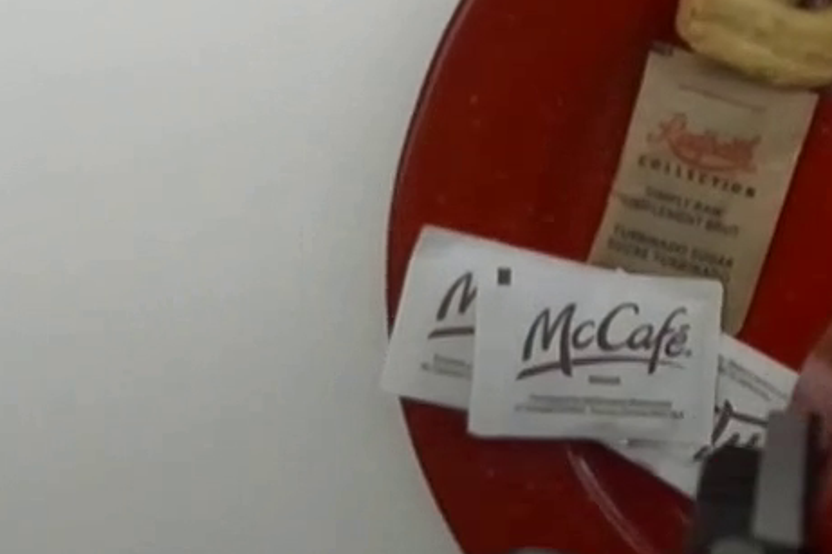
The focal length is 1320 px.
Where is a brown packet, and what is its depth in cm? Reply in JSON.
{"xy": [715, 138], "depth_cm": 32.9}
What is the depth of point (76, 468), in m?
0.361
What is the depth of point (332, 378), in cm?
35.2
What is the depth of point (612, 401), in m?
0.334
